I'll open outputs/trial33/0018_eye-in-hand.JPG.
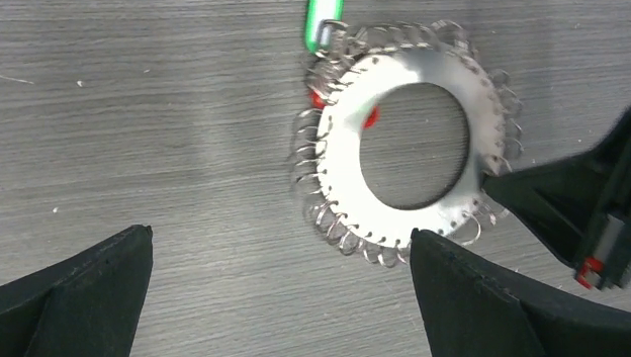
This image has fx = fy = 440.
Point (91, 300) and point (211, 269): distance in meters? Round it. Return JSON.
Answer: {"estimate_m": 0.18}
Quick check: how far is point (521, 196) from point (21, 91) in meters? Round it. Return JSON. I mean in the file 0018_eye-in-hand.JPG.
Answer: {"estimate_m": 0.30}
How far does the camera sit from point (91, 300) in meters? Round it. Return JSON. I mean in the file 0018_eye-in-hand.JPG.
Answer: {"estimate_m": 0.10}
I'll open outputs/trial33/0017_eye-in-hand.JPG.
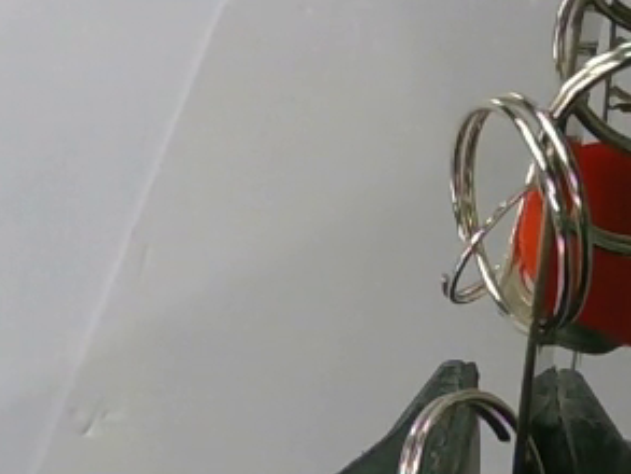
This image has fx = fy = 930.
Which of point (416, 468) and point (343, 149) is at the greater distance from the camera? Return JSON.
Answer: {"estimate": "point (343, 149)"}
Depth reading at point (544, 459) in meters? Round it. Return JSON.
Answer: {"estimate_m": 0.10}
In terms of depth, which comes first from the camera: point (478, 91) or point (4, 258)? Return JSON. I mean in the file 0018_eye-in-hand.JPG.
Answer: {"estimate": "point (4, 258)"}
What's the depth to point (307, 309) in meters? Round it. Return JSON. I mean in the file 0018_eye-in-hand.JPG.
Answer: {"estimate_m": 0.30}
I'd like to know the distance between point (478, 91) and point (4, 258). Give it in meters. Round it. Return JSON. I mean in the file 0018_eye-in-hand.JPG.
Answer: {"estimate_m": 0.32}
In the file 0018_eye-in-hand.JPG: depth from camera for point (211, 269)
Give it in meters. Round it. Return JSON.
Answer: {"estimate_m": 0.27}
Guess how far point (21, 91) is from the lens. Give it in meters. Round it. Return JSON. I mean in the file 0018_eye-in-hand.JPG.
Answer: {"estimate_m": 0.22}
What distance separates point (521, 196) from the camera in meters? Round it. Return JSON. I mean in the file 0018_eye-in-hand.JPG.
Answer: {"estimate_m": 0.29}
